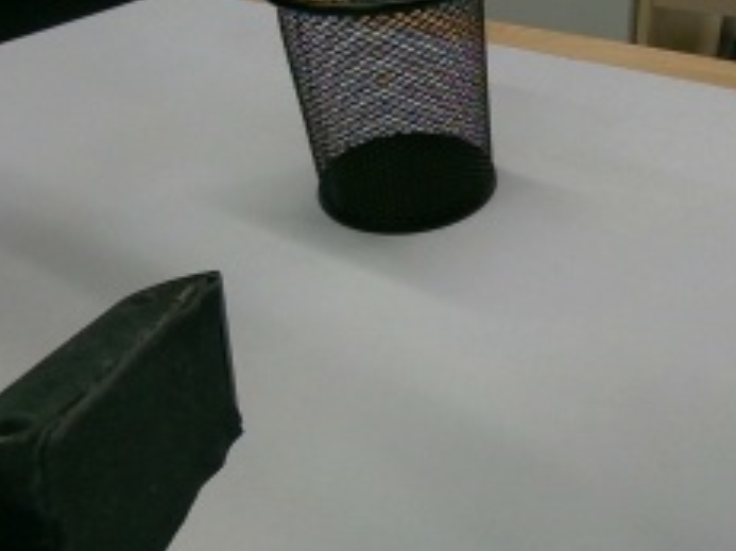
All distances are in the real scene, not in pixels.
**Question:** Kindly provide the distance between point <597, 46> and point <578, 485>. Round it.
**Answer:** around 39 centimeters

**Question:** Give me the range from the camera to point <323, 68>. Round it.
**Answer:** around 26 centimeters

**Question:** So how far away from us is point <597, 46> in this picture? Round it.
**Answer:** around 48 centimeters

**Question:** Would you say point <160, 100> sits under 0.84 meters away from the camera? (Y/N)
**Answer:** Y

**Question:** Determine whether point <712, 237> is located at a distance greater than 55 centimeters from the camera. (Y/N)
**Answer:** N

